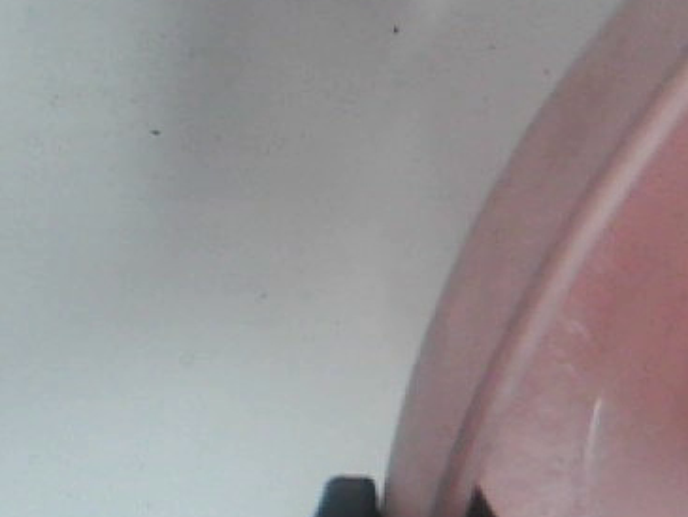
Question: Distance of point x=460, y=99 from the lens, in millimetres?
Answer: 206 mm

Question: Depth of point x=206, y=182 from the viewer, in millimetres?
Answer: 189 mm

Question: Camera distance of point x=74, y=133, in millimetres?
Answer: 176 mm

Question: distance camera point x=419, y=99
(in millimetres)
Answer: 202 mm

